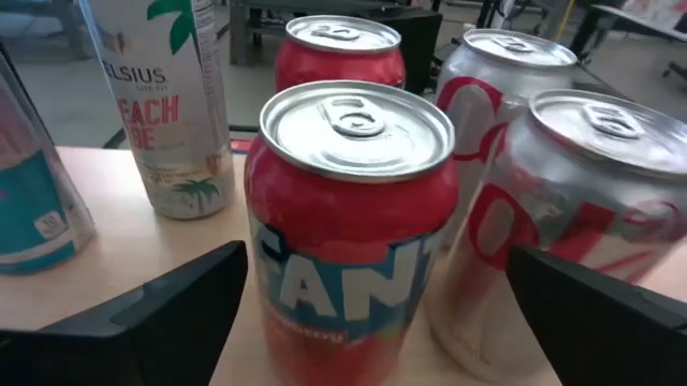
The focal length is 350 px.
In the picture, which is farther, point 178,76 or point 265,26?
point 265,26

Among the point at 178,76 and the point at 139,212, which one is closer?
the point at 178,76

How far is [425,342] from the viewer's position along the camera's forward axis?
18.5cm

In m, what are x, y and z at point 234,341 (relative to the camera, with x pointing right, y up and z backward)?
(-0.057, -0.073, -0.175)

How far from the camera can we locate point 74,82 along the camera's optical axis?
2.256 m

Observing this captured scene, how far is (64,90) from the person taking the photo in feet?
7.074

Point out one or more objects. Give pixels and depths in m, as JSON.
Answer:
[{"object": "red Fanta can", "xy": [349, 224], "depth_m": 0.086}]

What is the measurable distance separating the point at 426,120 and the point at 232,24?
117.26 inches

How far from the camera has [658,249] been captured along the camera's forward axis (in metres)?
0.099

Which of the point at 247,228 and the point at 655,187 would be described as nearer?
the point at 655,187

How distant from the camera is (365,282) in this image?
9.8cm

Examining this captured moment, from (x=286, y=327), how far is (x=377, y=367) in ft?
0.144

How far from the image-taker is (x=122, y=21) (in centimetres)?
14.8

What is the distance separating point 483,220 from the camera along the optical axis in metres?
0.132

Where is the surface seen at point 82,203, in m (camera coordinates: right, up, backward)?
(-0.158, -0.004, -0.205)

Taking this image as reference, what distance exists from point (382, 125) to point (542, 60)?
112 mm

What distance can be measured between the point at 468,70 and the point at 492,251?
0.089 meters

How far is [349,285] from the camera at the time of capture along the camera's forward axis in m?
0.098
